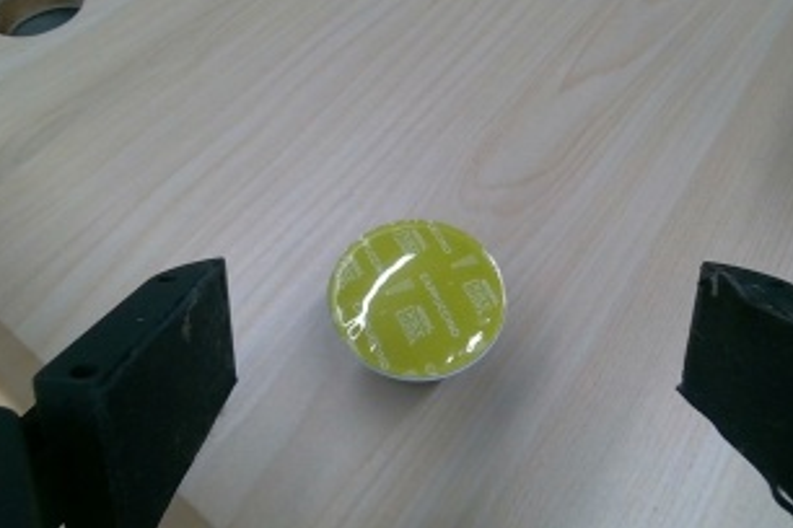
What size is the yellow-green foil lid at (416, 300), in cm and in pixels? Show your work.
Physical size: about 5.2 cm
Edges: (330, 300), (504, 300)
Apparent size = 504 - 330 = 174 px
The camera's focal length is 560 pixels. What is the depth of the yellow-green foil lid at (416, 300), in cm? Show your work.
Depth = focal length * physical size / apparent size = 560 * 5.2 / 174 = 16.7 cm
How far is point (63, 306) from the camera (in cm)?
20.8
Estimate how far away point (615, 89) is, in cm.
26.8
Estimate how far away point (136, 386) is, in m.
0.069
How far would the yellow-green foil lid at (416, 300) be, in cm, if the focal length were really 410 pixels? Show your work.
Depth = focal length * physical size / apparent size = 410 * 5.2 / 174 = 12.3 cm
